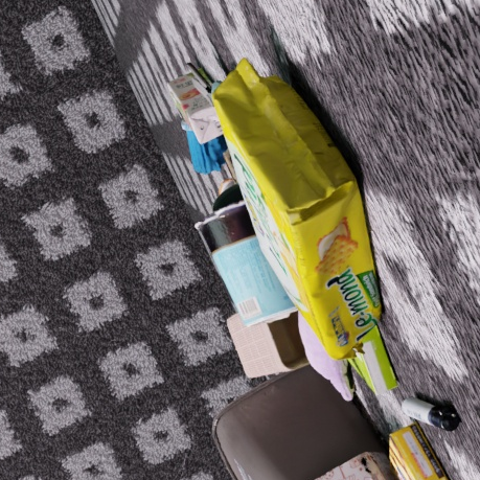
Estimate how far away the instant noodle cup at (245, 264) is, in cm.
98.8
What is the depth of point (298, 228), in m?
0.773
